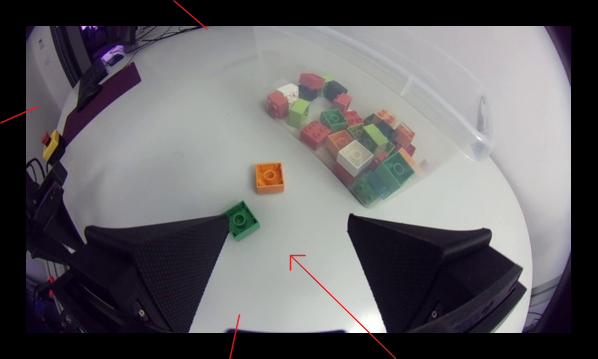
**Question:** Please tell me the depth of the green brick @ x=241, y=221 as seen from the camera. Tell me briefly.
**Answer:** Around 20.5cm.

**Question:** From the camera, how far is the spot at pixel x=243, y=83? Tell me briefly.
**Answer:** Approximately 35.5cm.

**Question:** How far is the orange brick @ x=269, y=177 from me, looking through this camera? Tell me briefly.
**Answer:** 23.5cm.

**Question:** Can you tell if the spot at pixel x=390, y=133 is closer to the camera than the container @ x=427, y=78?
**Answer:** Yes

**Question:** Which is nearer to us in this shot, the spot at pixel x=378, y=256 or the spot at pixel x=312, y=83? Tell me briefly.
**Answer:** The spot at pixel x=378, y=256 is closer to the camera.

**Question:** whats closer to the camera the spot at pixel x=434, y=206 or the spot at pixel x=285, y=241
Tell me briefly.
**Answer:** the spot at pixel x=285, y=241

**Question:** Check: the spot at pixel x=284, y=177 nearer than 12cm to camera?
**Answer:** No

